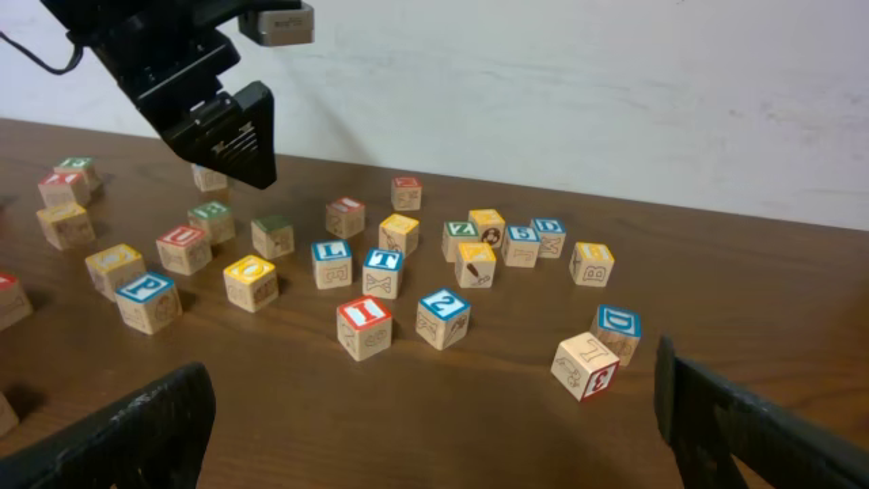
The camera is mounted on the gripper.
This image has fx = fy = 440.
The lateral offset of the cube at (587,361) from the gripper fingertips is 4 inches right.
Counting only the direction the gripper points, the cube at (587,361) is ahead of the jaw tips by 7 inches.
